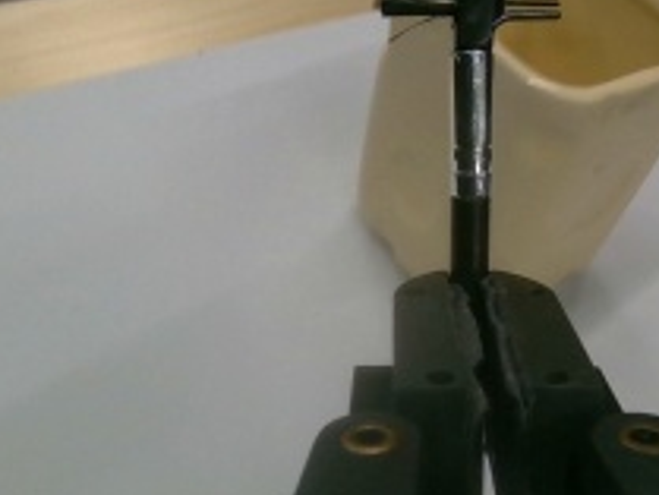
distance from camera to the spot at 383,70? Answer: 220 millimetres
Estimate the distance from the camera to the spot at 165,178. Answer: 284 millimetres
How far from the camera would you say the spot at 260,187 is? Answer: 287 millimetres
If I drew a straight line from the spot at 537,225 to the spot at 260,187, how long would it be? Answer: 123 millimetres
